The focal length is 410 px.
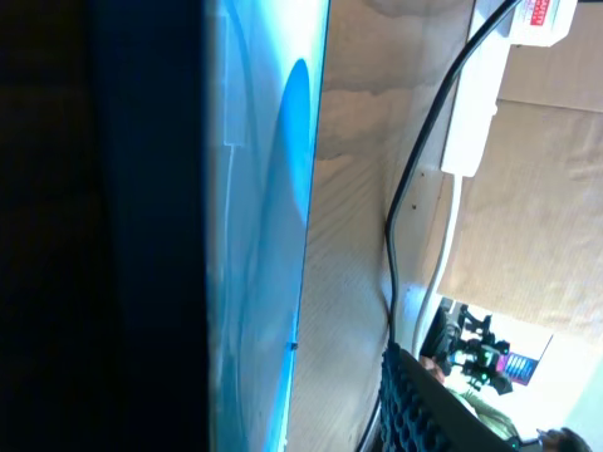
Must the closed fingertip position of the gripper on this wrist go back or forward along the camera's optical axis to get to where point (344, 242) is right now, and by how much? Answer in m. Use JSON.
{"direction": "forward", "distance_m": 0.071}

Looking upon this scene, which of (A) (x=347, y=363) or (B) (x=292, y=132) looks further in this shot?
(A) (x=347, y=363)

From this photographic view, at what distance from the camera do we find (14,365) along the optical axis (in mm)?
53

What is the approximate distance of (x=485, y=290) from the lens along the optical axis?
0.831 m

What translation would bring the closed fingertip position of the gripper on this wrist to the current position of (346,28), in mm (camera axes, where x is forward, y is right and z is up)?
(18, 13, 89)

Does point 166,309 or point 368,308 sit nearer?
point 166,309

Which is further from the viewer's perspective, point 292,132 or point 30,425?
point 292,132

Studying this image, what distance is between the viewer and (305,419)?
18.6 centimetres

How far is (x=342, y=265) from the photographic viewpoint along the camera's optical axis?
0.561ft

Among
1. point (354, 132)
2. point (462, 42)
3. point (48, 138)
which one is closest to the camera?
point (48, 138)

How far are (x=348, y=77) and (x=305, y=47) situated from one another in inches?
1.76

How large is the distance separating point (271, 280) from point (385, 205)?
133mm

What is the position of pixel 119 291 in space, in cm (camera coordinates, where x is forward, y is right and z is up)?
(6.2, -2.7, -1.0)

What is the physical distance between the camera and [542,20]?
0.838 ft

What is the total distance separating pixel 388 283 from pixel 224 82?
0.241 metres

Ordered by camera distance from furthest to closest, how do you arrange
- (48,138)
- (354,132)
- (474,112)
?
(474,112)
(354,132)
(48,138)

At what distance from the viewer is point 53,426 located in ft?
0.201

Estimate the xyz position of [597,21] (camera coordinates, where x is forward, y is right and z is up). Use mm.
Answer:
(596, 439, 303)

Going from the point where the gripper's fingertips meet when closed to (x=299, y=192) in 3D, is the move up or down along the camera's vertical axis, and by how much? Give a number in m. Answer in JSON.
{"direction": "up", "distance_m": 0.042}

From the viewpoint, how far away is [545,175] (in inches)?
27.67

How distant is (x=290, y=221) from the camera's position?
0.306 feet

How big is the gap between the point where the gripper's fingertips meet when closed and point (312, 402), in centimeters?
10.6

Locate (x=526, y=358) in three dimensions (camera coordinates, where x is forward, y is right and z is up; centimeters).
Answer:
(257.4, 144.1, -84.7)

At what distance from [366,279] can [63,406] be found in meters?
0.172

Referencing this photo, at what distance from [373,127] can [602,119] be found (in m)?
0.666

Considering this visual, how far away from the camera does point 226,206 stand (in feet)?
0.202

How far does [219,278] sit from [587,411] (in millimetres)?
3922
